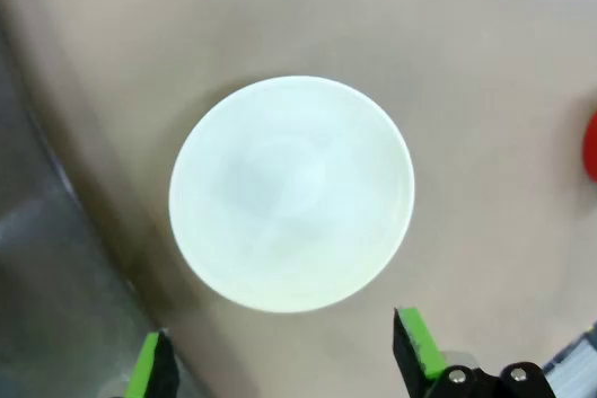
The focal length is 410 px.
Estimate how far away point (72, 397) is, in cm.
24.4
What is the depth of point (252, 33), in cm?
20.4
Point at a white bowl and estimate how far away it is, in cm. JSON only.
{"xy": [291, 192], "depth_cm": 18.6}
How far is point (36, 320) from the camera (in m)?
0.23
